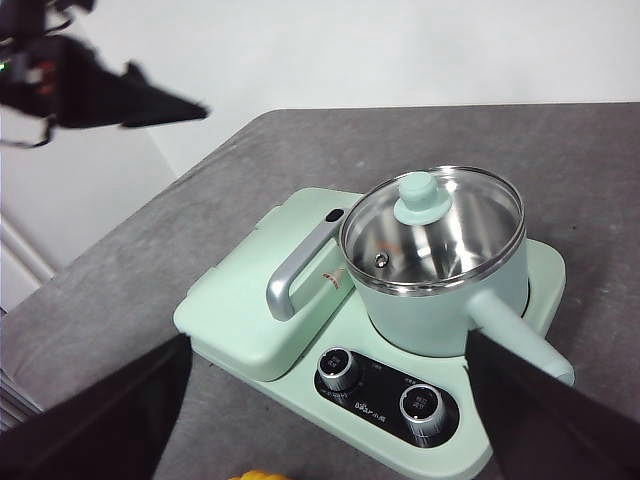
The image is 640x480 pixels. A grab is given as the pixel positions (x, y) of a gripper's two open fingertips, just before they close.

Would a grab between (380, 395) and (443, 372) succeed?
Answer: No

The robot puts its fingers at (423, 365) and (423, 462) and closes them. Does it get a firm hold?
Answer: No

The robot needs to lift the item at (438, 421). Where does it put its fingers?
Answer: [[377, 419], [475, 406]]

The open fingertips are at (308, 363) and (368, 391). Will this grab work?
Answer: Yes

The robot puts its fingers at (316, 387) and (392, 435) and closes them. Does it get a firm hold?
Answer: No

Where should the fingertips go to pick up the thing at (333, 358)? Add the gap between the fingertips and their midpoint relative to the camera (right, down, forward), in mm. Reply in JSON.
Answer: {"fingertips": [[323, 340], [358, 410]], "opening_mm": 85, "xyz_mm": [10, 120, 404]}

